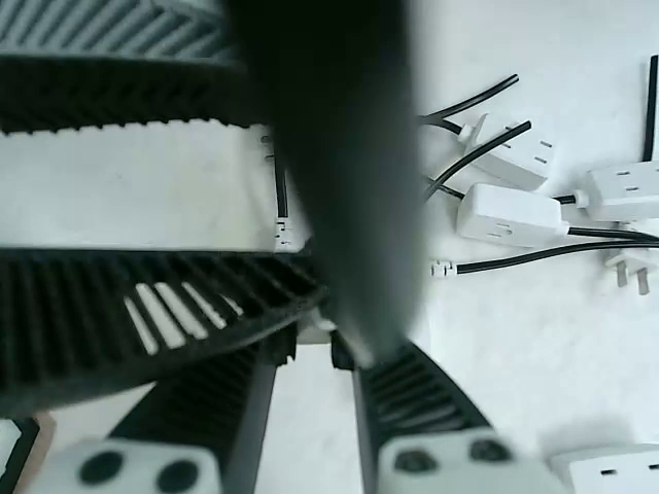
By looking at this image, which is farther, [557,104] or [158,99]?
[557,104]

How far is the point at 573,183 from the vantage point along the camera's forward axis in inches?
11.40

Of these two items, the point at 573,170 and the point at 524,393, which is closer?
the point at 524,393

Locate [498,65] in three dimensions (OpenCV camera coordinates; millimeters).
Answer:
(122, -122, 327)

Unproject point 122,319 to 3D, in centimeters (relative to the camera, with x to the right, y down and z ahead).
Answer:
(-3.1, 1.2, 7.2)

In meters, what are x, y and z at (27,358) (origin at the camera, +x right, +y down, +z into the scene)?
(-0.040, 0.016, 0.063)

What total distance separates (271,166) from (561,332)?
0.19m

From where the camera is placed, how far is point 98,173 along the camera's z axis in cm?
28.0

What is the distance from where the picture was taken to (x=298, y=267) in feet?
0.27

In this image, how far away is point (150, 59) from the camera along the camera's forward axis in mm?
68

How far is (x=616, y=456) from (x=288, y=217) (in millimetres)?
199

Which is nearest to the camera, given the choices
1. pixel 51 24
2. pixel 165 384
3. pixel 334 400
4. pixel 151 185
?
pixel 51 24

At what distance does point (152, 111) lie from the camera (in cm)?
7.7

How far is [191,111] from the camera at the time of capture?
7.9cm

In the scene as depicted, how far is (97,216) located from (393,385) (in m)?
0.23

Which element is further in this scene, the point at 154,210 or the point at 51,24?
the point at 154,210

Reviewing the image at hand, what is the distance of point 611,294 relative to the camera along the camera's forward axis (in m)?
0.26

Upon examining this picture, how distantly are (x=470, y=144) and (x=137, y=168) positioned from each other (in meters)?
0.20

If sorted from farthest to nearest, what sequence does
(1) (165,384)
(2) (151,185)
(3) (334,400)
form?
(2) (151,185)
(3) (334,400)
(1) (165,384)

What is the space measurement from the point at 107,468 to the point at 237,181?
0.23 m

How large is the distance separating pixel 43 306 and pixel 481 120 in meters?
0.27

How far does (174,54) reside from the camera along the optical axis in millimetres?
69

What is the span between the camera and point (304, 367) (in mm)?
240
